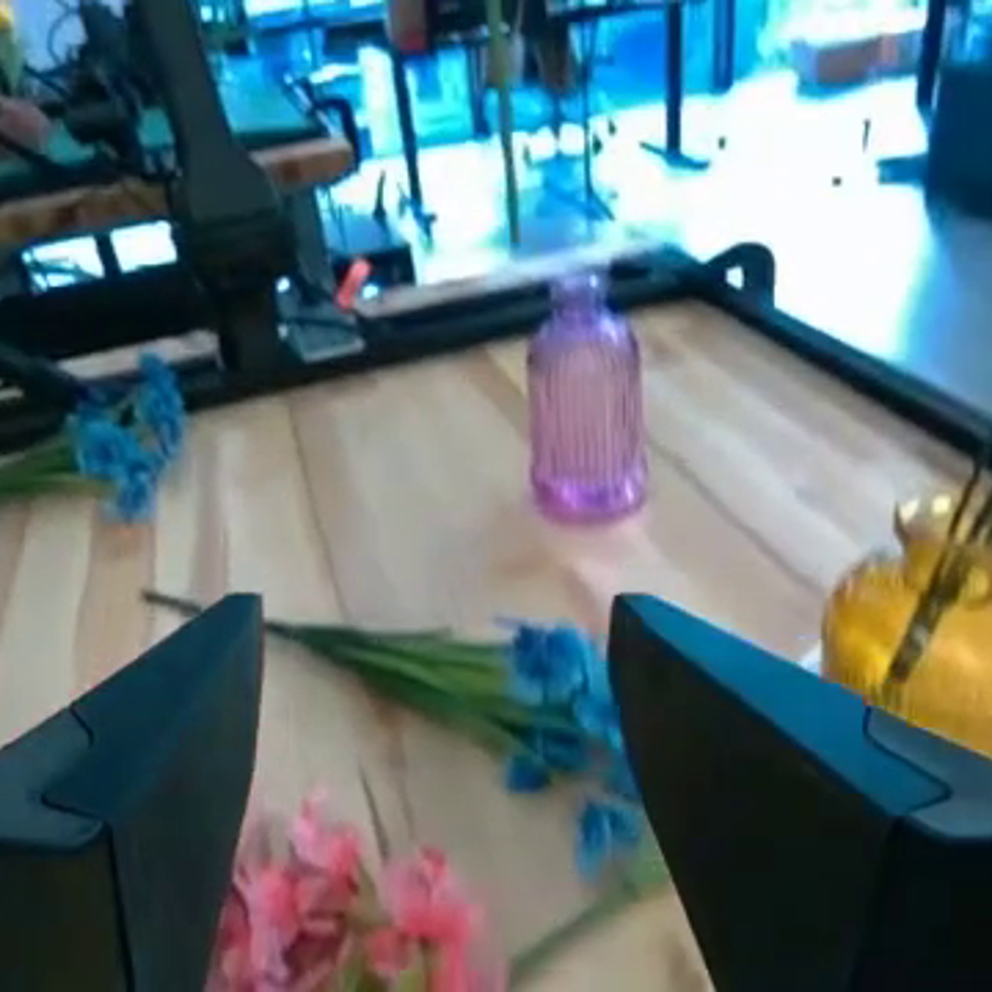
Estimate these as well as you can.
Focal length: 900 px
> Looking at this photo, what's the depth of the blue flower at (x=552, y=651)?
34.5 cm.
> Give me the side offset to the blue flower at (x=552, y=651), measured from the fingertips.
5.8 cm to the right.
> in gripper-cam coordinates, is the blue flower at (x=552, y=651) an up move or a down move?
Down.
